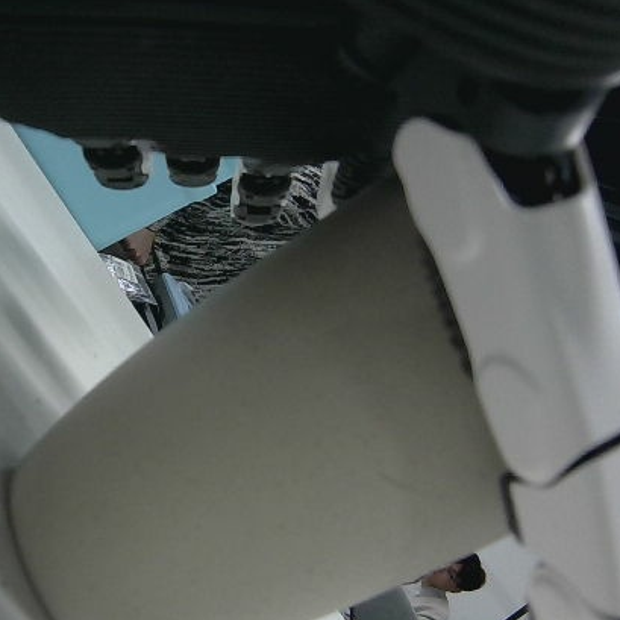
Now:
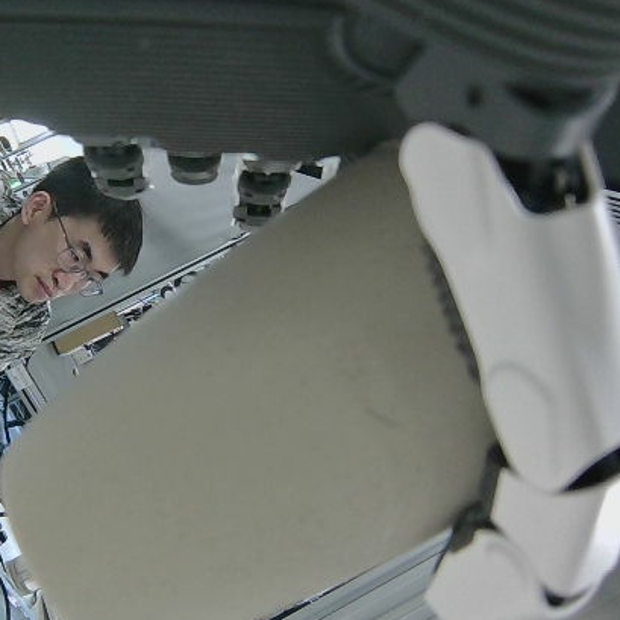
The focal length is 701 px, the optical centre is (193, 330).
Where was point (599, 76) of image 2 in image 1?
on the gripper
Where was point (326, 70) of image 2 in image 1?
on the gripper
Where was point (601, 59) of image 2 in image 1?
on the gripper
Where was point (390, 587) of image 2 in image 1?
out of view
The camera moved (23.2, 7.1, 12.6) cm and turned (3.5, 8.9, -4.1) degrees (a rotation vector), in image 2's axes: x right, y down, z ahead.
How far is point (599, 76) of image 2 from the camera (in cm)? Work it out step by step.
In image 1: it moves with the camera, so can't triangulate
Depth by eye ≈ 6.1 cm
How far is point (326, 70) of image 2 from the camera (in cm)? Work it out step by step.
In image 1: it moves with the camera, so can't triangulate
Depth by eye ≈ 8.1 cm
